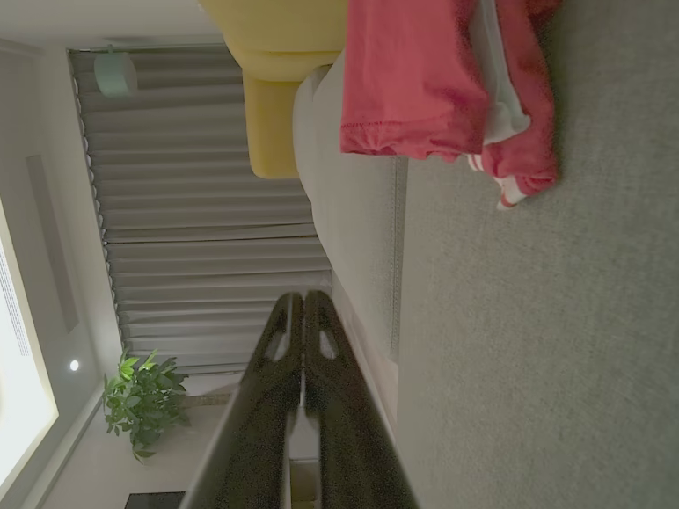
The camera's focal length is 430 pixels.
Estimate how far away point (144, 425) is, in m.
3.351
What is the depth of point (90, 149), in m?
3.519
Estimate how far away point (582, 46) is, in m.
0.151
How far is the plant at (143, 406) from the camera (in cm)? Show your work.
Actual span ≈ 59.3 cm
Opposite edges: (105, 412), (182, 401)
Span in pixels = √((182 - 105)² + (412 - 401)²) = 78 px
Depth = focal length · actual span / span in pixels = 430 · 59.3 / 78 = 326.9 cm
